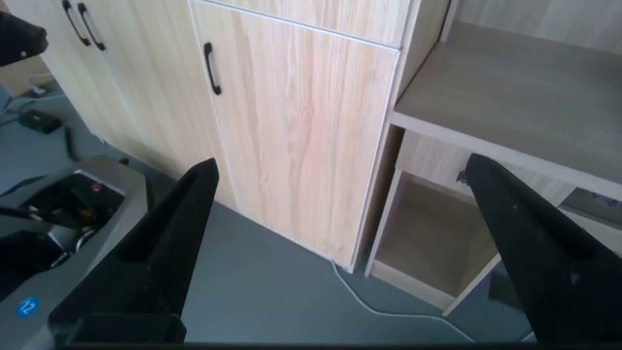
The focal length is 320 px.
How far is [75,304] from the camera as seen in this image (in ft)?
0.230

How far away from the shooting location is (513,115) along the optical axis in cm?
55.5

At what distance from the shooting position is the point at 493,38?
0.727m

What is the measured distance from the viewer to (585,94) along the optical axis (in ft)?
1.951

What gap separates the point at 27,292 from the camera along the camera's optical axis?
787 mm

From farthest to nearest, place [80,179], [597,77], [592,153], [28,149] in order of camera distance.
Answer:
[28,149] > [80,179] > [597,77] > [592,153]

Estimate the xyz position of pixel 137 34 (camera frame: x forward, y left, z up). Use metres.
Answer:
(0.744, 0.413, 0.355)

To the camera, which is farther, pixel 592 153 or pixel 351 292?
pixel 351 292

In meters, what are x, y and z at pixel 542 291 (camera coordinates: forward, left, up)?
(0.088, -0.063, -0.029)

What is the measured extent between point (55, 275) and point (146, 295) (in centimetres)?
98.2

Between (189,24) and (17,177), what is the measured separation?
1.119 m

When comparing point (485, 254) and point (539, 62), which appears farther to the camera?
point (485, 254)

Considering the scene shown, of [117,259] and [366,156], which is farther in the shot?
[366,156]

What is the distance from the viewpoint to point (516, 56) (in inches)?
26.73

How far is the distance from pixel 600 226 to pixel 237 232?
3.145ft

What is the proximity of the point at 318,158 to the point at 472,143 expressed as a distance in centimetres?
32.1

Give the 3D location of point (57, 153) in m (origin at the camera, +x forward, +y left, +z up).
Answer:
(1.322, 1.064, 0.135)

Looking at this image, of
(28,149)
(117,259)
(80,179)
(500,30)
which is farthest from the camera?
(28,149)

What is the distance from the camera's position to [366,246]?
99.1 centimetres

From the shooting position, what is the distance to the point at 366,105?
0.569m

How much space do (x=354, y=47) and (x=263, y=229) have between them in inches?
30.63

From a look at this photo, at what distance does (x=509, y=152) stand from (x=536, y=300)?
0.488 metres

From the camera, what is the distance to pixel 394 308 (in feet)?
3.223
